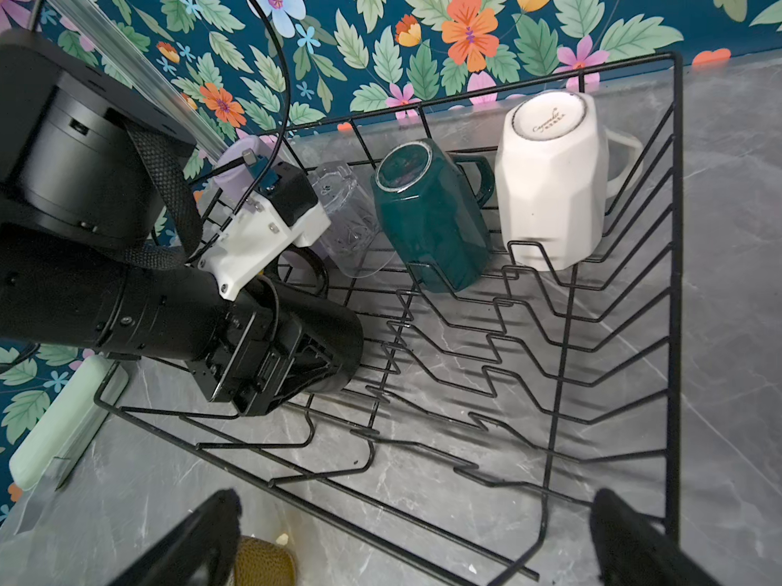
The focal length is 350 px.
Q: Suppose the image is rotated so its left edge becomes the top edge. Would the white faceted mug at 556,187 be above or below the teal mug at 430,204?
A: below
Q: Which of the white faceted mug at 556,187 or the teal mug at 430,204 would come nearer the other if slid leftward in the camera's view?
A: the white faceted mug
